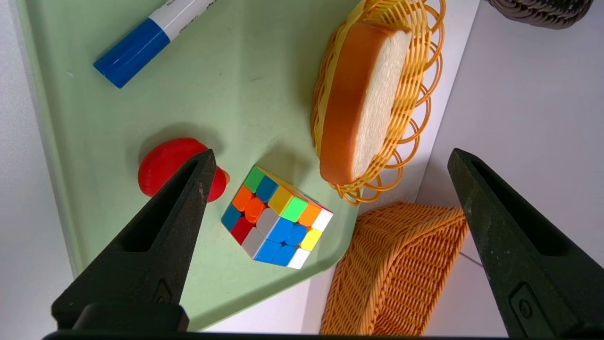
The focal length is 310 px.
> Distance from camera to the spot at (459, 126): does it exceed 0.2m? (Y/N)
Y
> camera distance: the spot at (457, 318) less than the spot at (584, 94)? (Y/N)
N
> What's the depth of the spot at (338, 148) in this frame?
approximately 0.175m
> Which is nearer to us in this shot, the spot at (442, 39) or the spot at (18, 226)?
the spot at (18, 226)
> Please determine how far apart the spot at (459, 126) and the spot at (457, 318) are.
approximately 0.288m
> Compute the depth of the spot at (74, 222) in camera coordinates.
approximately 0.183m
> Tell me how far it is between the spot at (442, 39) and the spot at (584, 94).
approximately 0.186m
